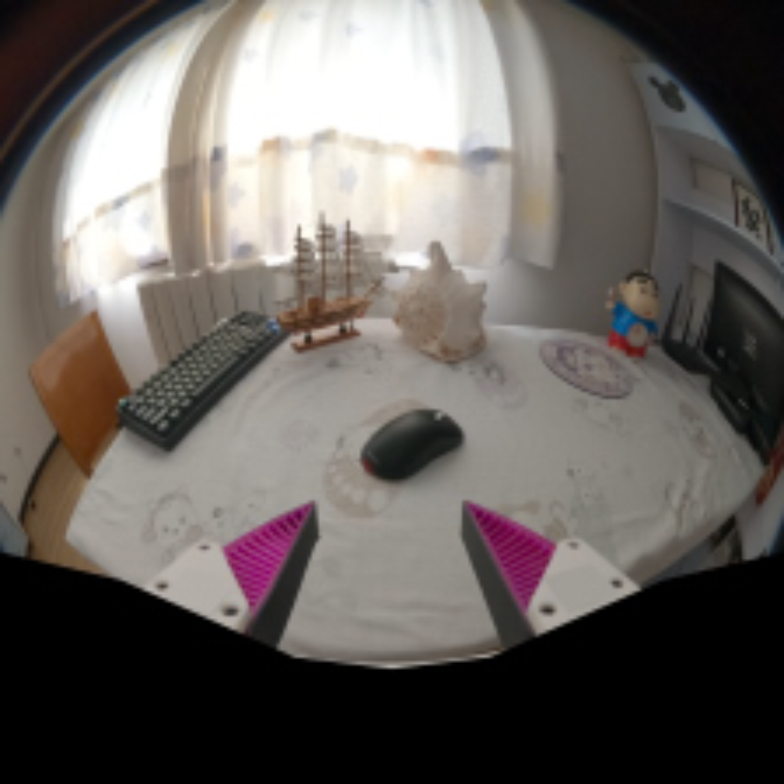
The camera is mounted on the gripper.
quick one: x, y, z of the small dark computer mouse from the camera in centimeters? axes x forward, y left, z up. (32.8, -2.0, -5.6)
